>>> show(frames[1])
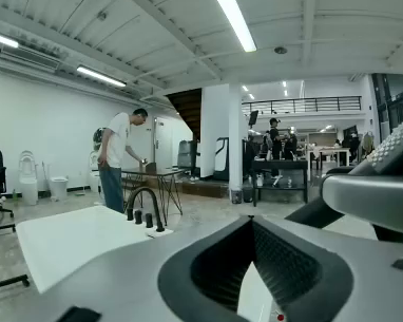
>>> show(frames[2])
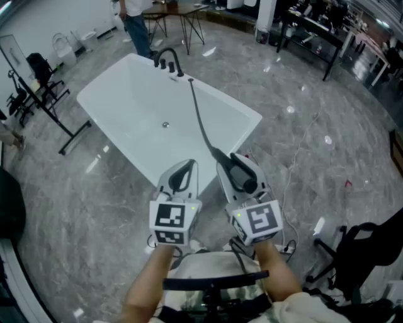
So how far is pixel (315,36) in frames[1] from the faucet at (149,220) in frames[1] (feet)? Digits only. 10.7
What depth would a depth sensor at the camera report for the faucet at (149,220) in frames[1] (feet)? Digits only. 3.5
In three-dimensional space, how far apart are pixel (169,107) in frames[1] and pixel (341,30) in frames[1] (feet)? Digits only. 17.4
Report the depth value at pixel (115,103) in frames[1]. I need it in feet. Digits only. 15.8
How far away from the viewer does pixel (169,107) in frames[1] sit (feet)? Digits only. 18.2
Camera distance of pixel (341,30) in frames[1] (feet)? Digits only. 4.3
